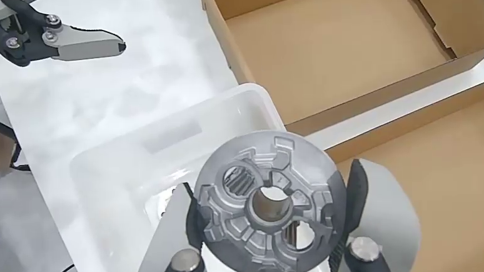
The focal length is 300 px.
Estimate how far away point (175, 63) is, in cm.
39.9
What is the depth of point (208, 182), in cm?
11.3
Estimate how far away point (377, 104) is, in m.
0.393
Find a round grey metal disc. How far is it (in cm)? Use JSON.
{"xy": [268, 207], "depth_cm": 11.1}
